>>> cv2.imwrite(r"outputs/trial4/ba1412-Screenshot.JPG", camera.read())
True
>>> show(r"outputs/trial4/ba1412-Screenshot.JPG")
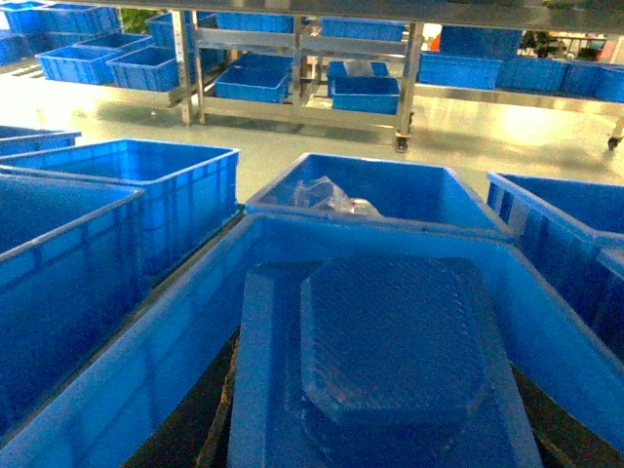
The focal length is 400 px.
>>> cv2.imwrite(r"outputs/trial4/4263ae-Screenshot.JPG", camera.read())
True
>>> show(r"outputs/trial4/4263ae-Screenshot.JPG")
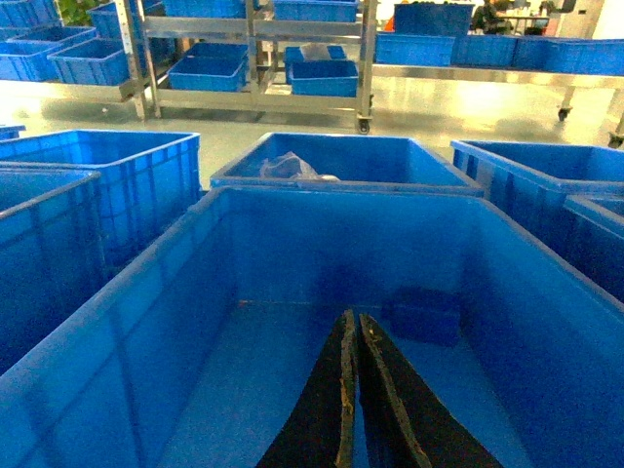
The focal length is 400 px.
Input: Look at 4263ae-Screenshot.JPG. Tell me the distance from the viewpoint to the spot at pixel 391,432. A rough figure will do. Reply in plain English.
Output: That's 3 inches.
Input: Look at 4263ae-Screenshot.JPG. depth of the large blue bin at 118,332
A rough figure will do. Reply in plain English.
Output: It's 9 inches away.
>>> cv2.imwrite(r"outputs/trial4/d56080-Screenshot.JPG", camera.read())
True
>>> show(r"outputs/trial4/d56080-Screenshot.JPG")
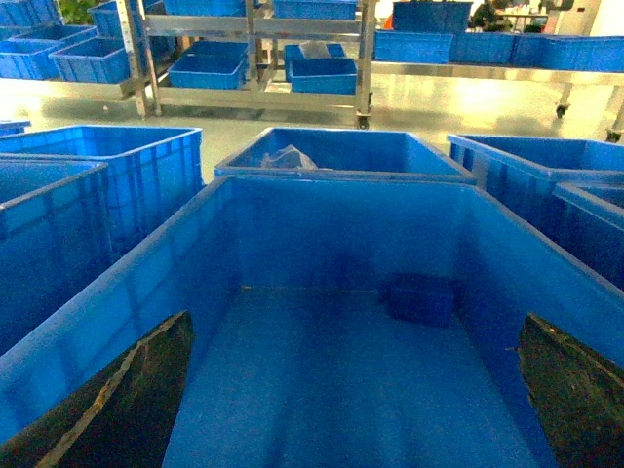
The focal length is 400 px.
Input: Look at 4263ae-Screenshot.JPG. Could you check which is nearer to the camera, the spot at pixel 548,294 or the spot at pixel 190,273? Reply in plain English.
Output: The spot at pixel 548,294 is nearer.
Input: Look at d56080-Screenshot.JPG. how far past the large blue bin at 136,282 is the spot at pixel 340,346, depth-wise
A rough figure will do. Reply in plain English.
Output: The gap is 7 inches.
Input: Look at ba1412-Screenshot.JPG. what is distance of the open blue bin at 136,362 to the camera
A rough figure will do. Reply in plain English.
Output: About 9 inches from the camera.
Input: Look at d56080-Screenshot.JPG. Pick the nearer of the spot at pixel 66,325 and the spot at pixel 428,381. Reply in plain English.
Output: It looks like the spot at pixel 66,325 is nearer.
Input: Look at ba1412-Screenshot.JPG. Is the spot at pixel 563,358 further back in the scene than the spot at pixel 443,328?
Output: Yes.
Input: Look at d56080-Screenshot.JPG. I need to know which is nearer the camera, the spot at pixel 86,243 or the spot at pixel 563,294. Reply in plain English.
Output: That would be the spot at pixel 563,294.
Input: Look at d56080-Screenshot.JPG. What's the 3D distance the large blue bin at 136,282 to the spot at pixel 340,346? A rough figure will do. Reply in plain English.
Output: Roughly 10 inches in a straight line.
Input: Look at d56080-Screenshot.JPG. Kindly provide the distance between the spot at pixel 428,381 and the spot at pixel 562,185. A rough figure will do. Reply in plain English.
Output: Close to 12 inches.
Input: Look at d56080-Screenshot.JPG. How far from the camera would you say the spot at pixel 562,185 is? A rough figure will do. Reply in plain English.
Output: It's about 19 inches away.
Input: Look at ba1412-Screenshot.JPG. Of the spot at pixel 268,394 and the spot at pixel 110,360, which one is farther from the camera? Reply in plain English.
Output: It's the spot at pixel 110,360.
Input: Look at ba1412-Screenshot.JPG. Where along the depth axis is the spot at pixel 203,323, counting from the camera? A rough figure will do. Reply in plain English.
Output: That's 13 inches.
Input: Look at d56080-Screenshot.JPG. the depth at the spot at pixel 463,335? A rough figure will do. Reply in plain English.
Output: The camera is 18 inches from the spot at pixel 463,335.
